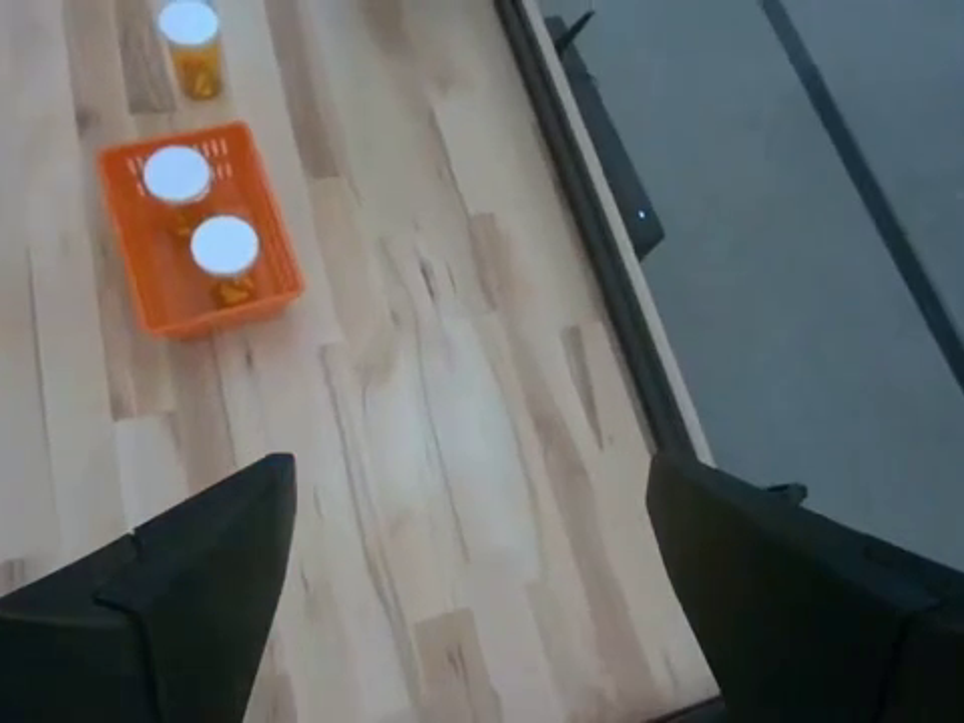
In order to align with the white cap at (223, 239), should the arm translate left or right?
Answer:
left
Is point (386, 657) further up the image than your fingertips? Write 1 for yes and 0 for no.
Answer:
0
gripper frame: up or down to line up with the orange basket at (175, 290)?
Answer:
down
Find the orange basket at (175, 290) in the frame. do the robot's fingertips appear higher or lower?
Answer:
lower
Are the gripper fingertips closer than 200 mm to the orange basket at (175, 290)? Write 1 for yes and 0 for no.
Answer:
0
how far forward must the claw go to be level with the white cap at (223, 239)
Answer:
35.5 cm
